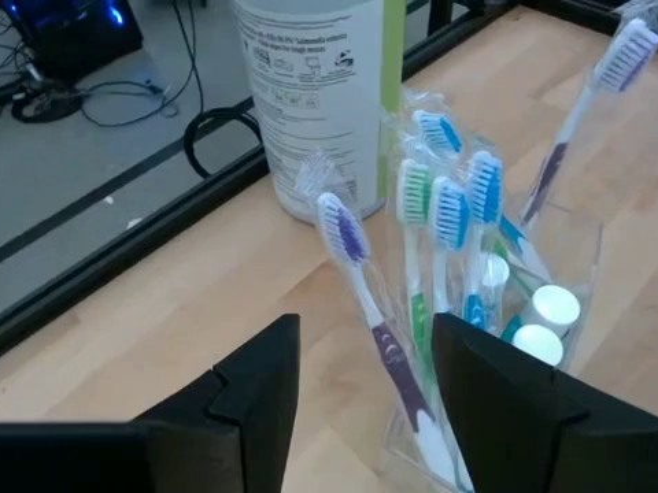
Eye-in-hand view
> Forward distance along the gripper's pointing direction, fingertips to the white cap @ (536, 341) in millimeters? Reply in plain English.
84 millimeters along the approach axis.
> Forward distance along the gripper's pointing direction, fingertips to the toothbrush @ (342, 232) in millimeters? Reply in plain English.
67 millimeters along the approach axis.
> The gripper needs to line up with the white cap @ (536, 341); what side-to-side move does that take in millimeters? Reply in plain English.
That's 90 millimeters right.
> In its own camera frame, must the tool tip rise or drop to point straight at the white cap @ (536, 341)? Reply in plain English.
Head down to aim at the white cap @ (536, 341).
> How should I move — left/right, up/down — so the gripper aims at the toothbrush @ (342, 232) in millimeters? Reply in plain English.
The offset is 3 millimeters left and 4 millimeters up.
